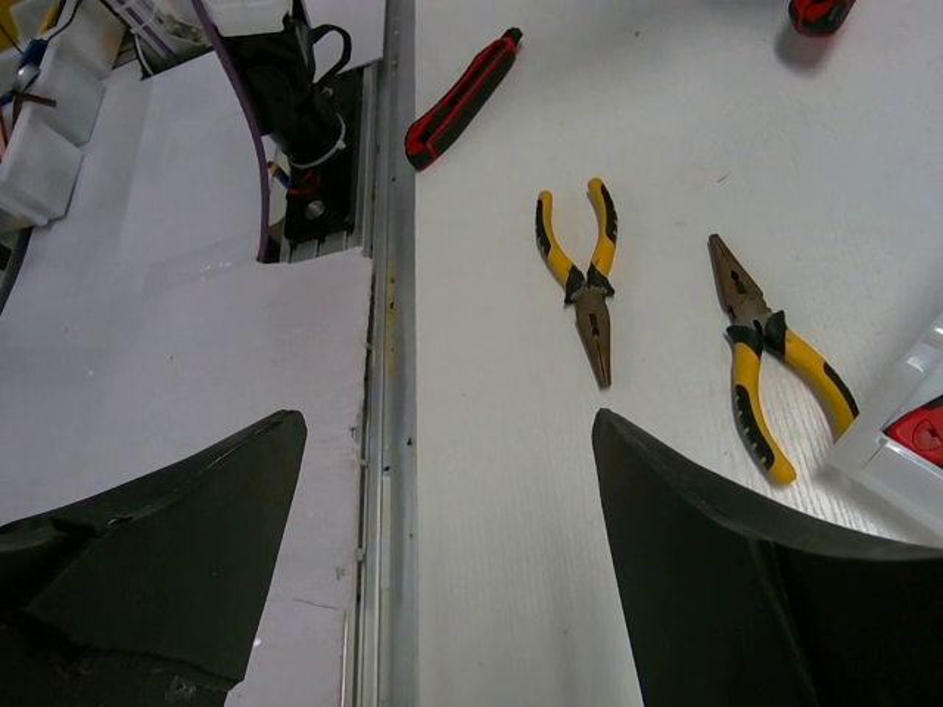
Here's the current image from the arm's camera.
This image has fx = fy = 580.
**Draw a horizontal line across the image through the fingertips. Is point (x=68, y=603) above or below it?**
below

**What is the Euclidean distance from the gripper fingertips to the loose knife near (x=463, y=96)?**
43.5 cm

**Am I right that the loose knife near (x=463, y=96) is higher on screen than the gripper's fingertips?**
yes

